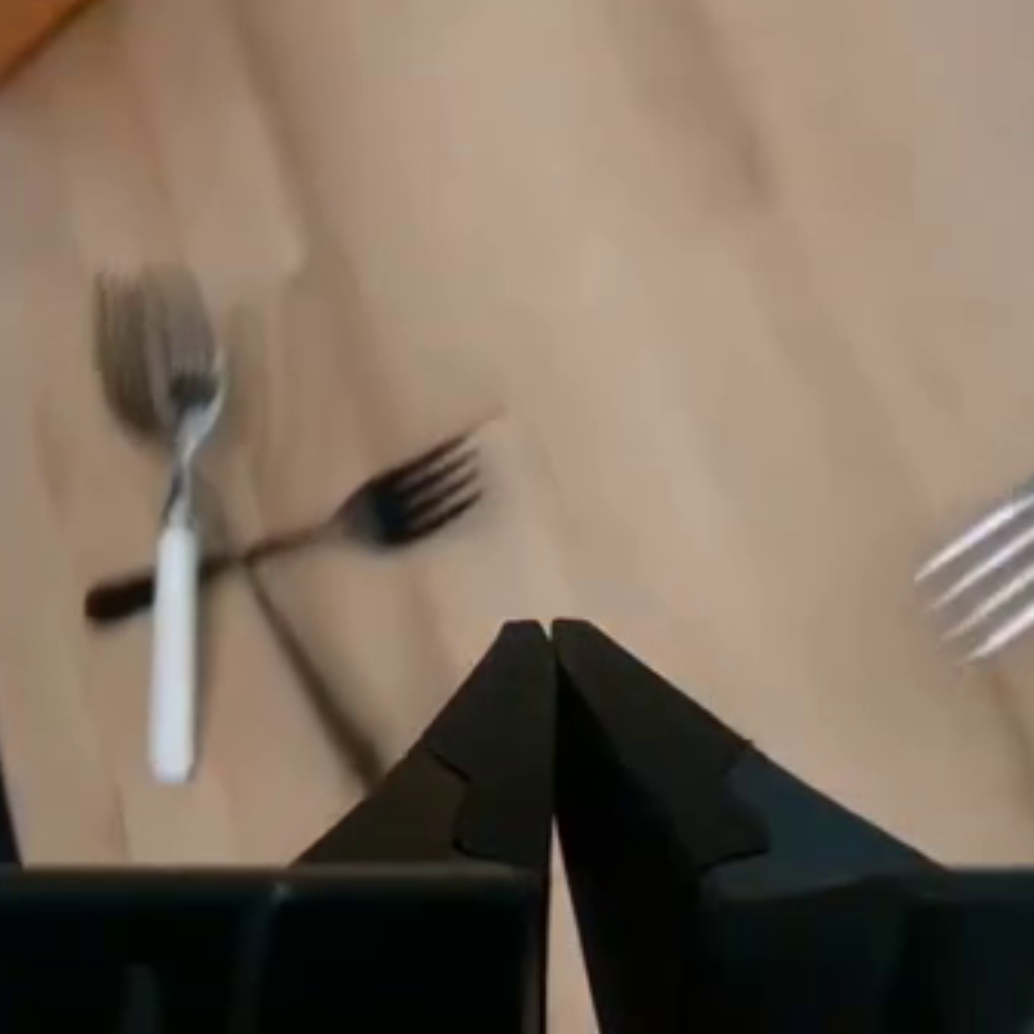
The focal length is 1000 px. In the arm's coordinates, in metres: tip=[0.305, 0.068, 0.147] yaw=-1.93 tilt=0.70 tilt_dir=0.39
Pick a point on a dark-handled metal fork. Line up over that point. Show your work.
Dark-handled metal fork: pixel (421, 495)
Where the gripper would land: (825, 637)
Error right in the picture ≈ -0.111 m
Error up in the picture ≈ 0.040 m
Picture right, in the arm's axes = (cos(yaw), sin(yaw)) = (cos(-1.93), sin(-1.93)) = (-0.352, -0.936)
Picture up, in the arm's axes = (-sin(yaw), cos(yaw)) = (0.936, -0.352)
Move = error right × picture right + error up × picture up = -0.111 × (-0.352, -0.936) + 0.040 × (0.936, -0.352) = (0.077, 0.090) m
Target = tip + move = (0.305, 0.068) + (0.077, 0.090) = (0.382, 0.158) m
Distance to move = √(0.077² + 0.090²) = 0.118 m
Already lined up (within 0.02 m)? 0.118 ≥ 0.02, so no
